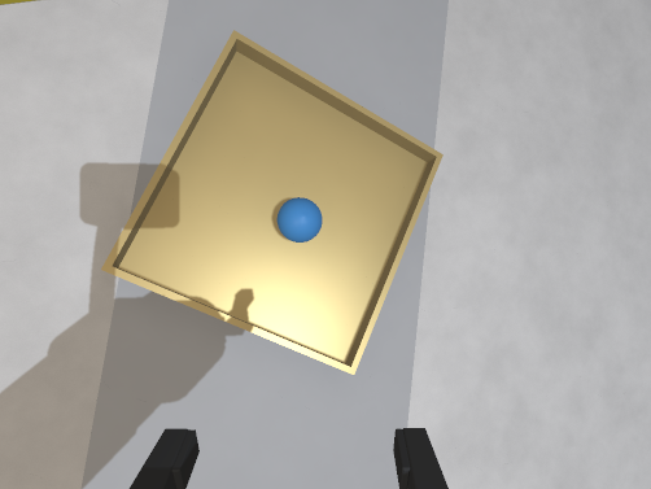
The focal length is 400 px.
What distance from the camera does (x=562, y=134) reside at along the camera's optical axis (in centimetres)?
50.3

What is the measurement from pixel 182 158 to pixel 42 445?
27.2 centimetres

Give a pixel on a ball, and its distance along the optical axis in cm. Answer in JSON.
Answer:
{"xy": [300, 219], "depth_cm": 36.0}

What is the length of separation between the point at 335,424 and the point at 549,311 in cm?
29.1

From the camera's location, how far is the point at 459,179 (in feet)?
1.502

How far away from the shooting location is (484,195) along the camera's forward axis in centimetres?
46.3

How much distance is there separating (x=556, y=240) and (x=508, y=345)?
14.7 cm

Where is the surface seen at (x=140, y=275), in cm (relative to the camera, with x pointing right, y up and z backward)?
(-16.5, -2.9, -36.2)

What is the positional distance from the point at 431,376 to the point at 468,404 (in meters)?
0.056

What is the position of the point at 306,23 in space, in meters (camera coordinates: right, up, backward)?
(-0.019, 0.232, -0.436)

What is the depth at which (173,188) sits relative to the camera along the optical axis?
0.379 metres

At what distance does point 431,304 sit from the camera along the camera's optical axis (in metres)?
0.429

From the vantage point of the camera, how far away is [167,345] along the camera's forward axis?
1.187 feet

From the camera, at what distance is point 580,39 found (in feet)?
1.738

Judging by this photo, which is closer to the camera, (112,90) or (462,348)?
(112,90)

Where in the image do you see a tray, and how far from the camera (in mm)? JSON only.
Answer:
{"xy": [240, 190], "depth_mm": 393}

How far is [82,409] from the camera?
34.0 cm
